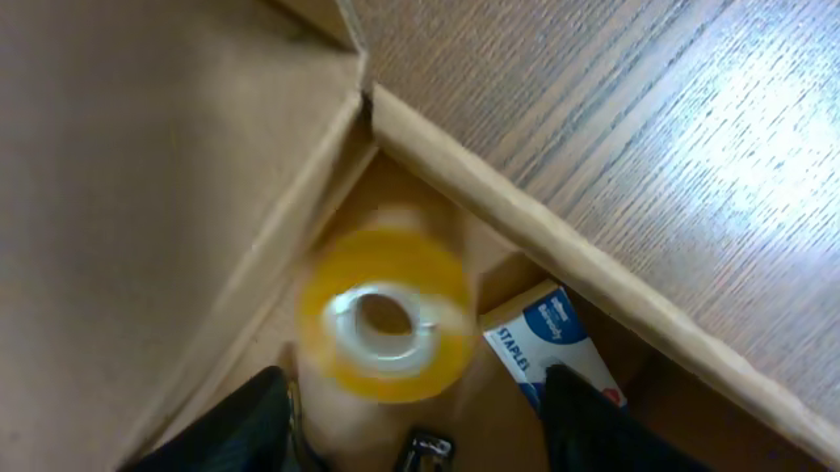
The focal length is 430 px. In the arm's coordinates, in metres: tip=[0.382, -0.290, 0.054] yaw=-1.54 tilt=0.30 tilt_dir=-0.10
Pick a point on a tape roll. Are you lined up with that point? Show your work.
Tape roll: at (386, 323)
Going straight down, the gripper lands at: (412, 323)
Error right in the picture ≈ -0.009 m
Error up in the picture ≈ -0.002 m
Picture right, in the arm's axes = (cos(yaw), sin(yaw)) = (cos(-1.54), sin(-1.54)) = (0.031, -1.000)
Picture up, in the arm's axes = (-sin(yaw), cos(yaw)) = (1.000, 0.031)
Move = error right × picture right + error up × picture up = -0.009 × (0.031, -1.000) + (-0.002) × (1.000, 0.031) = (-0.002, 0.009) m
Target = tip + move = (0.382, -0.290) + (-0.002, 0.009) = (0.380, -0.281) m
Length of the move = √((-0.002)² + 0.009²) = 0.009 m
Lined up (within 0.02 m)? 0.009 < 0.02, so yes
